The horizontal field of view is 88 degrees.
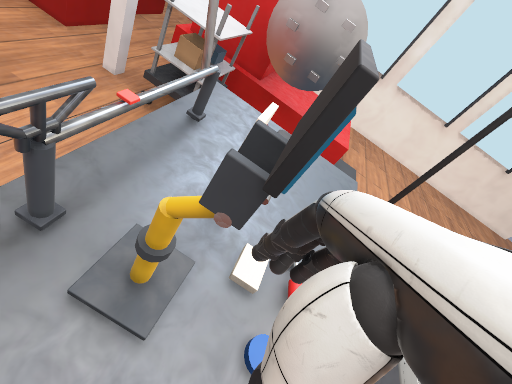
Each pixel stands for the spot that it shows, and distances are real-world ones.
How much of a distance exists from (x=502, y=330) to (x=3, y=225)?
0.59m

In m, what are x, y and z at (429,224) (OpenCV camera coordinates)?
(0.065, 0.012, 0.099)

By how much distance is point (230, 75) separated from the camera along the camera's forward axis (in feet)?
9.19

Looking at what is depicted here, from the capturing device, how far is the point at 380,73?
403.8cm

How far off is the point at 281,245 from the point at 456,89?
15.817 feet

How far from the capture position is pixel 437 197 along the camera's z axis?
4.46 metres

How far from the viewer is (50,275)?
0.42m

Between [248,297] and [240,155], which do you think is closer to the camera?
[240,155]

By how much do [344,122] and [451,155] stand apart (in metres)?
2.21

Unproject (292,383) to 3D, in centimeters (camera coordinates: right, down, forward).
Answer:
(1.4, 7.2, 10.0)

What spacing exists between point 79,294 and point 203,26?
1786 mm

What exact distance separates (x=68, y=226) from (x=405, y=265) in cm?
55.1

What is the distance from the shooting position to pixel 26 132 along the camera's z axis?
1.057ft

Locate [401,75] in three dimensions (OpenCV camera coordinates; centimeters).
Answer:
(218.1, -174.6, 396.8)

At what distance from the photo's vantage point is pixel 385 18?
3.62m

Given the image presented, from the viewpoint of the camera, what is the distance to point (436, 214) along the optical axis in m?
3.92

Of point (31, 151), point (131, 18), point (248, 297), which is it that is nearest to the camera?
point (31, 151)

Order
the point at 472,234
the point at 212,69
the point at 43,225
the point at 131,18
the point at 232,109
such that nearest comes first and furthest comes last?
the point at 43,225 → the point at 212,69 → the point at 232,109 → the point at 131,18 → the point at 472,234

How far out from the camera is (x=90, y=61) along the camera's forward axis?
2.20 m

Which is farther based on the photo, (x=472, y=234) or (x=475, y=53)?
(x=472, y=234)

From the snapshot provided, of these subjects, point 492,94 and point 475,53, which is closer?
point 475,53

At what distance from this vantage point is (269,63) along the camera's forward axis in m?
2.72

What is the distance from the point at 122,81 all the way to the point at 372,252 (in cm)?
262.0
